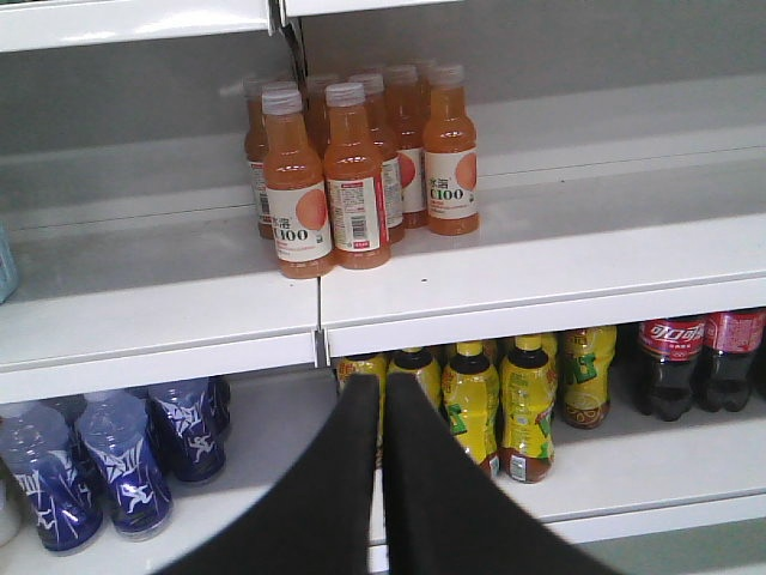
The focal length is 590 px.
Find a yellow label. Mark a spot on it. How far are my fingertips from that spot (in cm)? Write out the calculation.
Where the fingertips would meet: at (381, 417), depth ~ 12.0 cm
Yellow label: at (469, 394), depth ~ 68.9 cm
Forward = object depth - fingertip depth = 68.9 - 12.0 = 56.9 cm
Right of the fingertips ~ 10.4 cm
Down from the fingertips ~ 11.5 cm
Total distance = sqrt(forward**2 + right**2 + down**2) = sqrt(56.9**2 + 10.4**2 + 11.5**2) = 59.0 cm
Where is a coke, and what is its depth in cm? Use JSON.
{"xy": [668, 340], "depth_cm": 76.6}
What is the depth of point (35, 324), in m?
0.61
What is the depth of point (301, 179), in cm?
60.9
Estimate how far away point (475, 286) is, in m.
0.60
